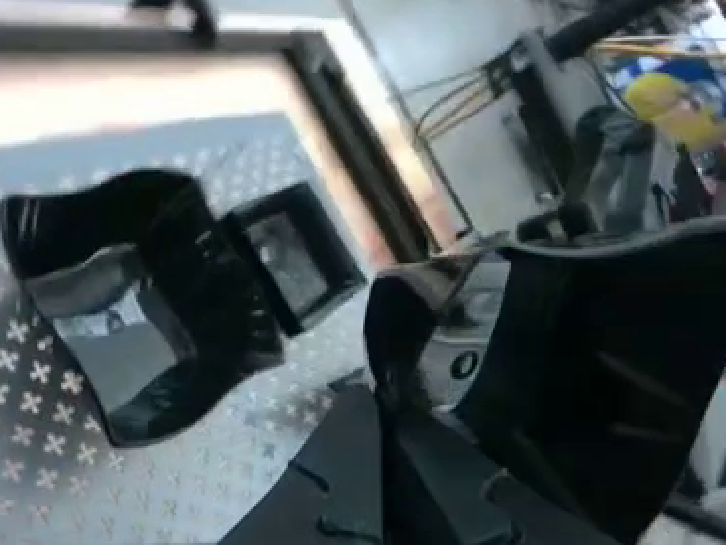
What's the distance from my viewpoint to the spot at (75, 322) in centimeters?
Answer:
22.0
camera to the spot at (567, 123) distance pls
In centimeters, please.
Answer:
98.9
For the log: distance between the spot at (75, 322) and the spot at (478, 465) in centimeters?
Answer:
18.3
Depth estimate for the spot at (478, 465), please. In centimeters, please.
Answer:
7.7
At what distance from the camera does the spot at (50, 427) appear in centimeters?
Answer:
20.0
